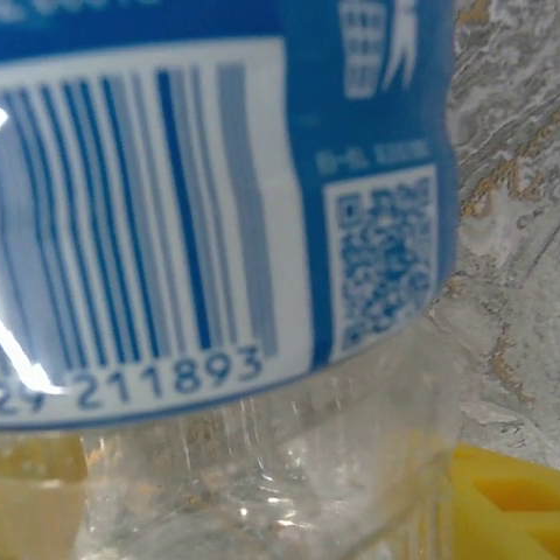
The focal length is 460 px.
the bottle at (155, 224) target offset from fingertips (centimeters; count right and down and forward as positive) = [-1.1, -5.2, -1.0]
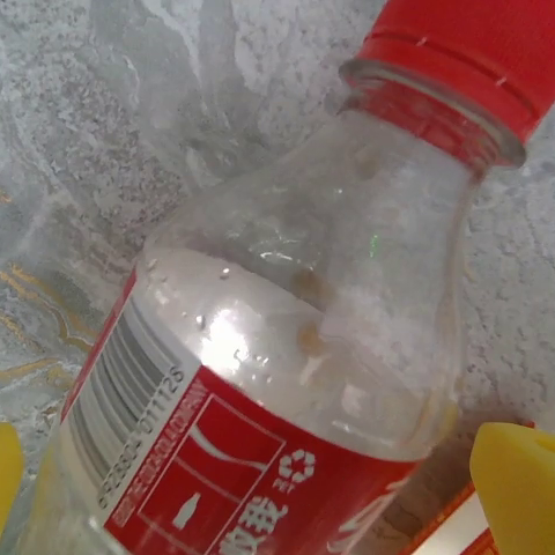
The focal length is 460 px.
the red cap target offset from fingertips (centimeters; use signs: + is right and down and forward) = [+4.5, -7.3, +1.9]
